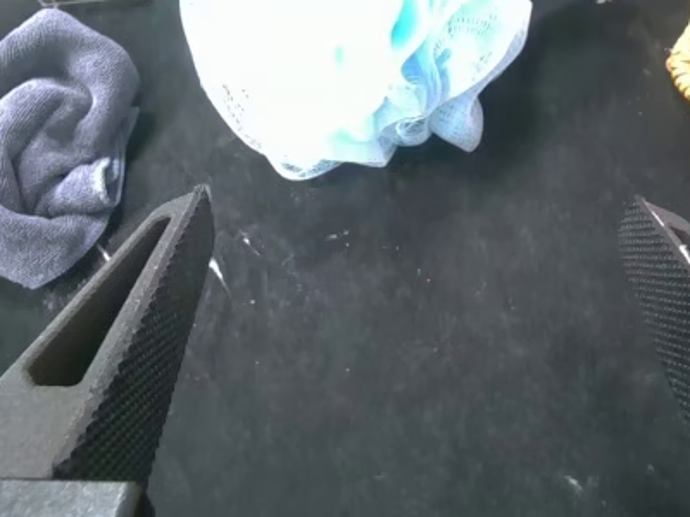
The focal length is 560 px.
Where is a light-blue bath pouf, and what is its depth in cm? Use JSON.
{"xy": [363, 28], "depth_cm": 18.6}
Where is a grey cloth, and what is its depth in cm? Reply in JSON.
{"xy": [31, 142], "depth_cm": 26.9}
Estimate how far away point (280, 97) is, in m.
0.209
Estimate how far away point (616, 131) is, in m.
0.224
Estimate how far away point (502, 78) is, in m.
0.250
